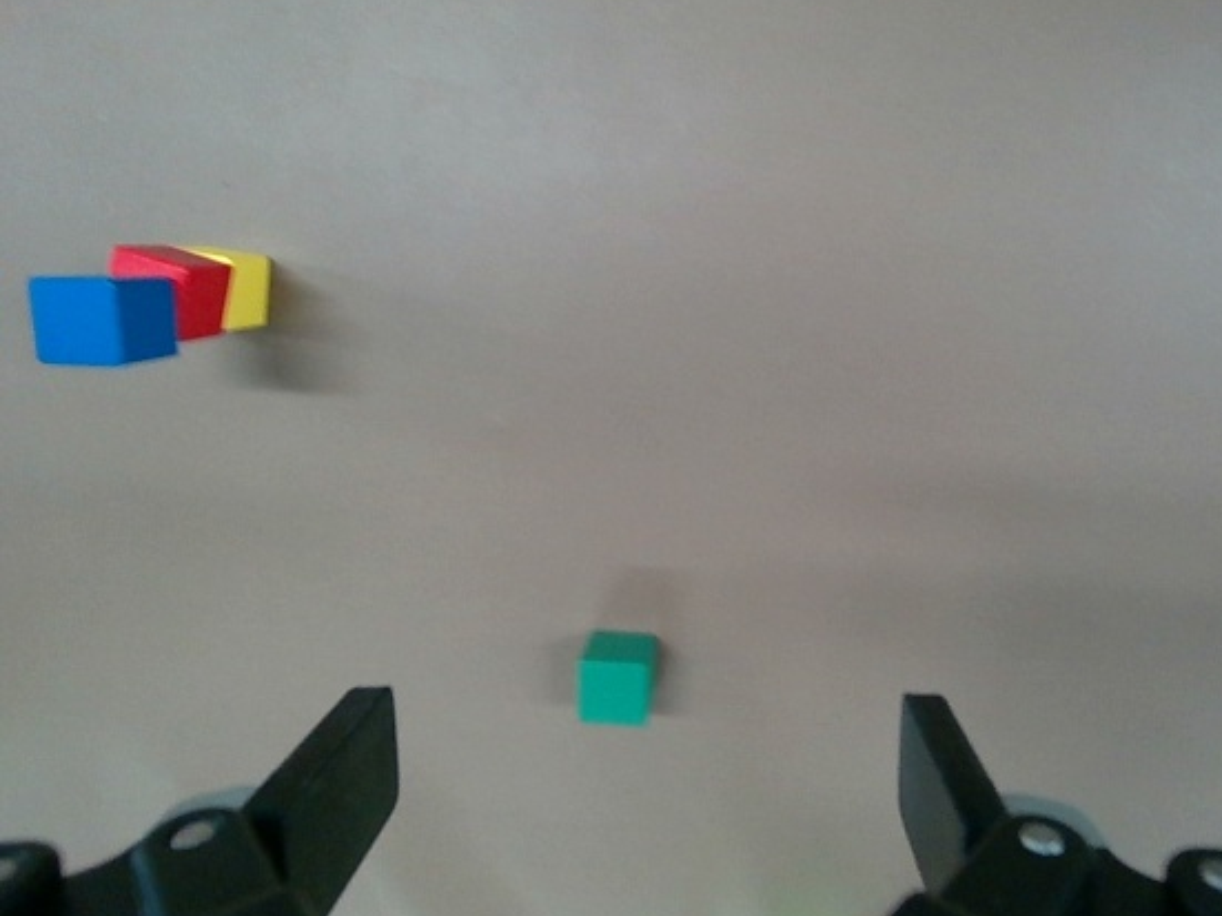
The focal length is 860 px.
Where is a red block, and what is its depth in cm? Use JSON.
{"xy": [200, 276], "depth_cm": 53.9}
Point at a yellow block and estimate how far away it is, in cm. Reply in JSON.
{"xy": [249, 296], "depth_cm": 59.2}
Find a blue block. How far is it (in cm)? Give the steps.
Location: (96, 320)
Endpoints: (103, 278), (103, 364)
Apparent span = 364 - 278 = 86 px
Physical span ≈ 4.9 cm
Distance = focal length * physical span / apparent span = 860 * 4.9 / 86 = 49.0 cm
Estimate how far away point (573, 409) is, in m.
0.624
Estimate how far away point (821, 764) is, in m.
0.667
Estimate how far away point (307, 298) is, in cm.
61.8
